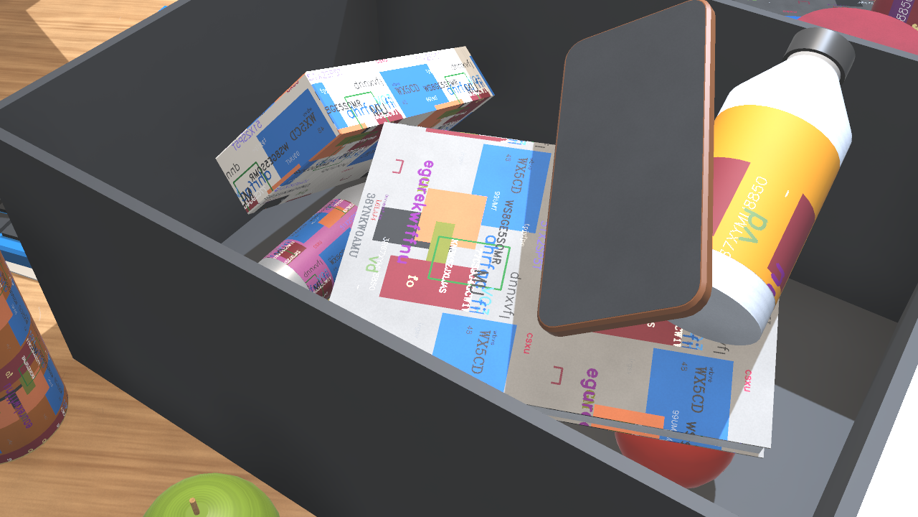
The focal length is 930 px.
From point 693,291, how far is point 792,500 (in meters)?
0.179

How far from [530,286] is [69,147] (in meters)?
0.245

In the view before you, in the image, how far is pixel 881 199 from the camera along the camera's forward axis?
517mm

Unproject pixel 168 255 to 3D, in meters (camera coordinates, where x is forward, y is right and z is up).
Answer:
(0.386, -0.121, 0.001)

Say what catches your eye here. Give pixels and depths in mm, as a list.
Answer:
- phone (632, 177): 402 mm
- bottle (772, 181): 386 mm

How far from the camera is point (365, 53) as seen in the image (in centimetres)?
66.1

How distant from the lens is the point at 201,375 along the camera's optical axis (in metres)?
0.444

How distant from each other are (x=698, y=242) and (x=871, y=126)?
0.190 metres

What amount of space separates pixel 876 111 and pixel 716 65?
0.088 meters

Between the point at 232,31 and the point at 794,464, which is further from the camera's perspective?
the point at 232,31

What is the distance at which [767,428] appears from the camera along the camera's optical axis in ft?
1.315

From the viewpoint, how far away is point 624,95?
1.405ft

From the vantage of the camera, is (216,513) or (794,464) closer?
(216,513)

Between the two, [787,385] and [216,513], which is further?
[787,385]

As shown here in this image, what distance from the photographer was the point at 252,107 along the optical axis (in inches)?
22.88

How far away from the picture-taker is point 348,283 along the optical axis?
0.448 metres

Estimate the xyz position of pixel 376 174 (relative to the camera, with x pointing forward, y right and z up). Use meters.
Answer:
(0.478, -0.042, 0.043)

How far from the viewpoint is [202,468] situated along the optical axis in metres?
0.491
